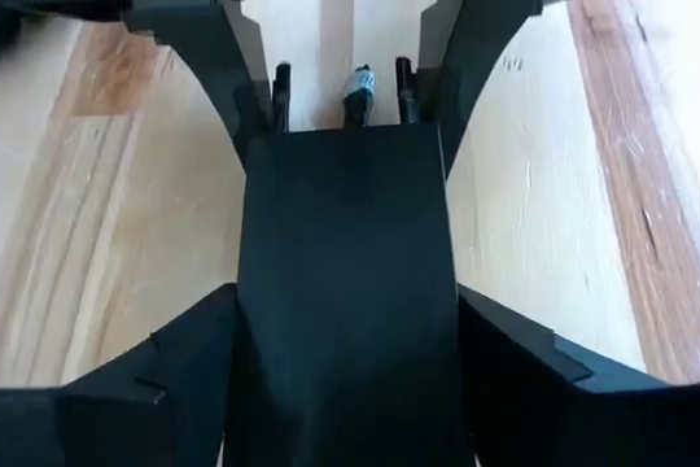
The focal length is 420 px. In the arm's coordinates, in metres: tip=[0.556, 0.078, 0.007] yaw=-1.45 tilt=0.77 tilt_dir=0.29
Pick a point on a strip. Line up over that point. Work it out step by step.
Strip: pixel (351, 299)
Spot straight below the gripper: (353, 306)
Offset right in the image: about 0.001 m
Offset up in the image: about -0.003 m
Image right, in the arm's axes = (cos(yaw), sin(yaw)) = (cos(-1.45), sin(-1.45)) = (0.121, -0.993)
Image up, in the arm's axes = (-sin(yaw), cos(yaw)) = (0.993, 0.121)
Move = offset right * image right + offset up * image up = 0.001 * (0.121, -0.993) + (-0.003) * (0.993, 0.121) = (-0.003, -0.001) m
Target = tip + move = (0.556, 0.078) + (-0.003, -0.001) = (0.553, 0.077) m
Distance to move = sqrt((-0.003)^2 + (-0.001)^2) = 0.003 m
Lined up before moving (within 0.02 m)? 0.003 < 0.02, so yes
